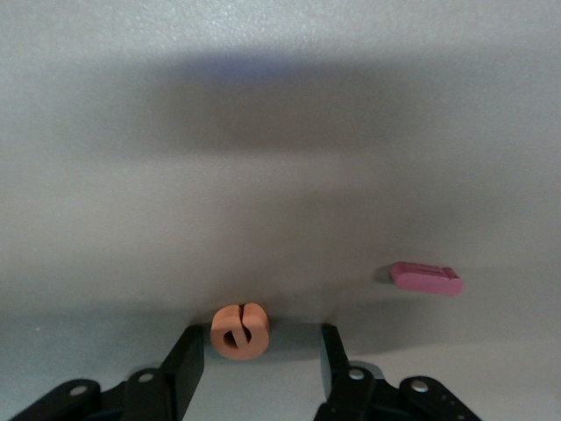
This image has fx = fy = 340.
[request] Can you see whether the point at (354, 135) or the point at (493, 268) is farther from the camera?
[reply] The point at (493, 268)
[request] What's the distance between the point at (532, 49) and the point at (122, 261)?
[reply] Around 16.3 centimeters
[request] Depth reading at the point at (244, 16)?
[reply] Around 10.2 centimeters
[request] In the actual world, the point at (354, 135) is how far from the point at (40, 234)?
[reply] Around 12.4 centimeters
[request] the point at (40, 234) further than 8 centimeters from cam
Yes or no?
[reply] Yes
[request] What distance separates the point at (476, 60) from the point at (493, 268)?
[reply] Around 8.4 centimeters
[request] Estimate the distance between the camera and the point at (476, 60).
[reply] Around 10.8 centimeters
